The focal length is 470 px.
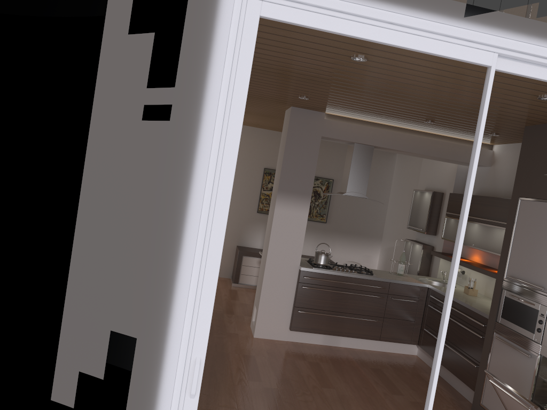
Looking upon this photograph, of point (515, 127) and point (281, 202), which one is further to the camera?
point (281, 202)

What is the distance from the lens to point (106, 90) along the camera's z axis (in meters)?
1.80

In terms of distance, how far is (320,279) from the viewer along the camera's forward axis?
5.46 metres

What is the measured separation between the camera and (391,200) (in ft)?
28.2

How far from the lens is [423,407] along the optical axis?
14.3ft

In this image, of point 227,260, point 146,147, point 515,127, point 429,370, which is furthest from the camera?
point 227,260

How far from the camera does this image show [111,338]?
6.15ft

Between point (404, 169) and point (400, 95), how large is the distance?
4.53 metres

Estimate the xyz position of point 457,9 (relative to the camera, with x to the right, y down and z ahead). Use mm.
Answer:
(769, -819, 1981)

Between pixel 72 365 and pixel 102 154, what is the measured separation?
84 cm

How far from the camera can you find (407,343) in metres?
5.71

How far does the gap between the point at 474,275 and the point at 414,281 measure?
0.73 m

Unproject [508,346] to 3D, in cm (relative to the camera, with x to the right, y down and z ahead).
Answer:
(205, 123, 412)

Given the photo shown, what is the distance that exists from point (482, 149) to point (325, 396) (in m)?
3.50

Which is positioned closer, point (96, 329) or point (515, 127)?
point (96, 329)

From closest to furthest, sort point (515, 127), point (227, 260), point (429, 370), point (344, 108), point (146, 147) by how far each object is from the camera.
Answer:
point (146, 147) → point (515, 127) → point (344, 108) → point (429, 370) → point (227, 260)

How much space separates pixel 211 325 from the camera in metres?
5.68

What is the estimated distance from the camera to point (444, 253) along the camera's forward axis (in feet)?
20.2

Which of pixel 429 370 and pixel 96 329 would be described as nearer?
pixel 96 329

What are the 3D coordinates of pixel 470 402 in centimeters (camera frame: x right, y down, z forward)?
(193, 194, 465)

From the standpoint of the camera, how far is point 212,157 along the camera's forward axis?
6.18ft

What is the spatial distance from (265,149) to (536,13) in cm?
640

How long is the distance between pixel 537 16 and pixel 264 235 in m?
6.65
